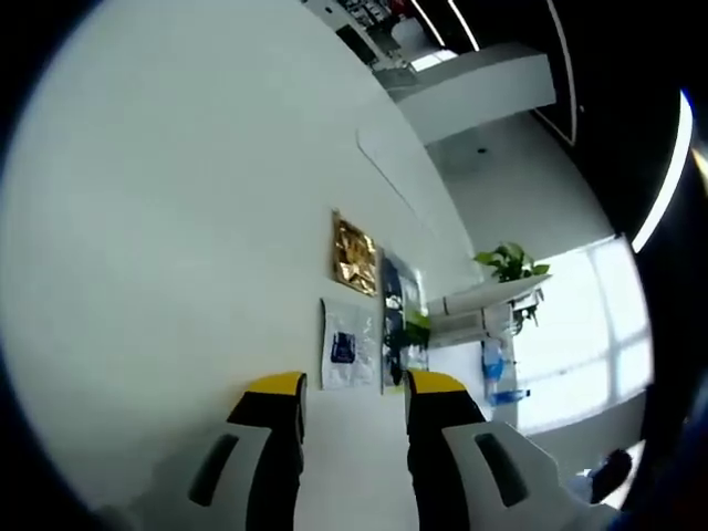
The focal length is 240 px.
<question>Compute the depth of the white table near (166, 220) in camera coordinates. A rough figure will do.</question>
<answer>82 millimetres</answer>
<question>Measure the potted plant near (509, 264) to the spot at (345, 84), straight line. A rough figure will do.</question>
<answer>916 millimetres</answer>
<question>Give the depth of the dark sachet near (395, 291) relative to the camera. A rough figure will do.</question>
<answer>246 millimetres</answer>
